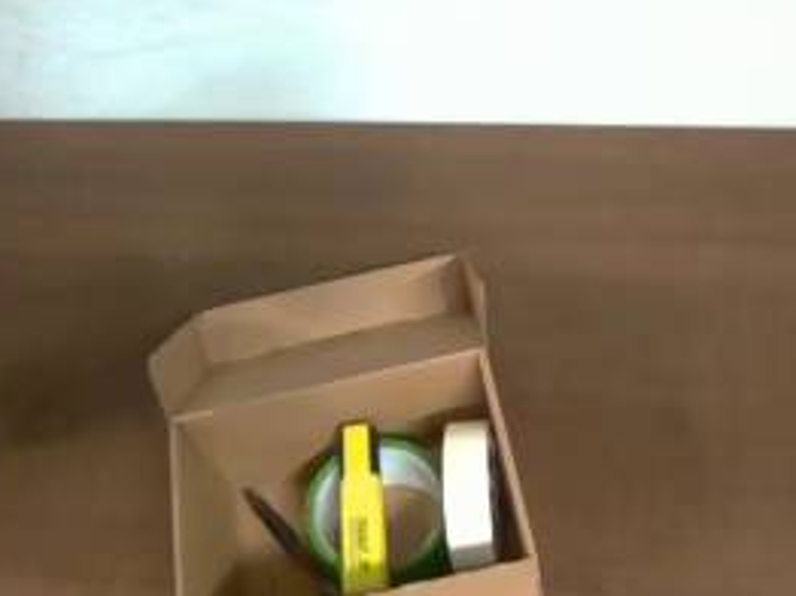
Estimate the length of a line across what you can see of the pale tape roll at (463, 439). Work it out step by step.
Actual size ≈ 8.1 cm
Opposite edges: (464, 424), (471, 567)
Size in pixels = √((471 − 464)² + (567 − 424)²) = 143 px
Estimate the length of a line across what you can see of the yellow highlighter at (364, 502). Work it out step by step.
Actual size ≈ 10.1 cm
Opposite edges: (364, 424), (364, 591)
Size in pixels = 591 − 424 = 167 px
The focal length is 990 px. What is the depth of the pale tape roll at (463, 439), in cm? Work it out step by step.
Depth = focal length × actual size / size in pixels = 990 × 8.1 / 143 = 56.1 cm
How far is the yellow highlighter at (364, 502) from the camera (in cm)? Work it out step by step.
Depth = focal length × actual size / size in pixels = 990 × 10.1 / 167 = 59.9 cm
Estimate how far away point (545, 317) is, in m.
0.70
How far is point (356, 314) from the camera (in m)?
0.72
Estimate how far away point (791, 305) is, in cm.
67.2
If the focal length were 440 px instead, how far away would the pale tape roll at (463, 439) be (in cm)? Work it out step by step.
Depth = focal length × actual size / size in pixels = 440 × 8.1 / 143 = 24.9 cm
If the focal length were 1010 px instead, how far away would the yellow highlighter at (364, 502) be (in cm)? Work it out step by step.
Depth = focal length × actual size / size in pixels = 1010 × 10.1 / 167 = 61.1 cm
